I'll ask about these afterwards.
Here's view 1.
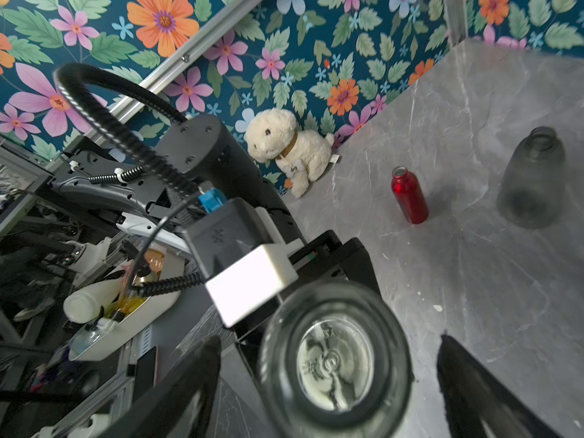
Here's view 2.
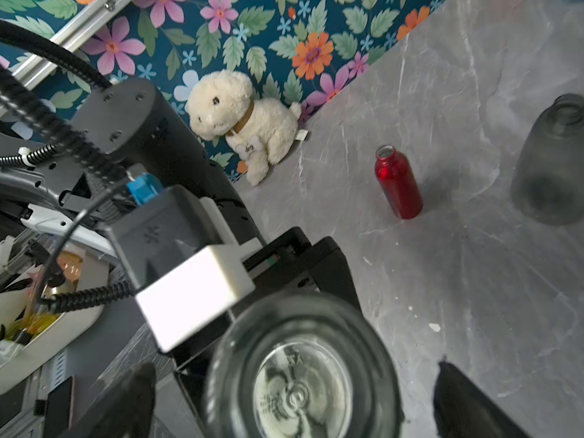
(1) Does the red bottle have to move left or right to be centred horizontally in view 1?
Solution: Left
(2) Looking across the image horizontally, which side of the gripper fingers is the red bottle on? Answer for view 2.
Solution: Right
